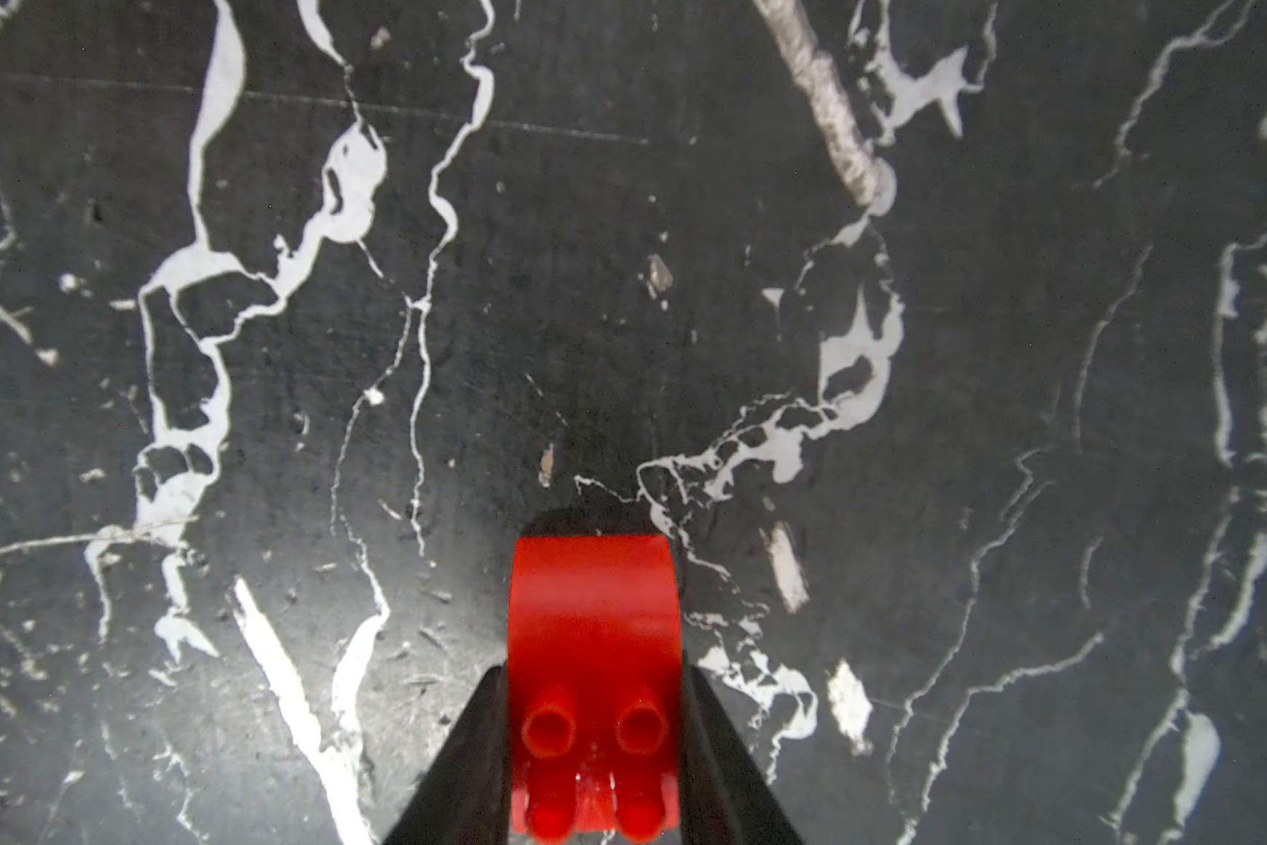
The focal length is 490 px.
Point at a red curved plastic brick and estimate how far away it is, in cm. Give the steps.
Pixel: (596, 609)
Edges: (510, 689), (679, 688)
Size in the image = √((679 − 510)² + (689 − 688)²) = 169 px
Physical size ≈ 3.0 cm
Depth = focal length × physical size / size in the image = 490 × 3.0 / 169 = 8.7 cm
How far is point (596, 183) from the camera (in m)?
0.096
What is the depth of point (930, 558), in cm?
10.9
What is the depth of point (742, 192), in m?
0.097
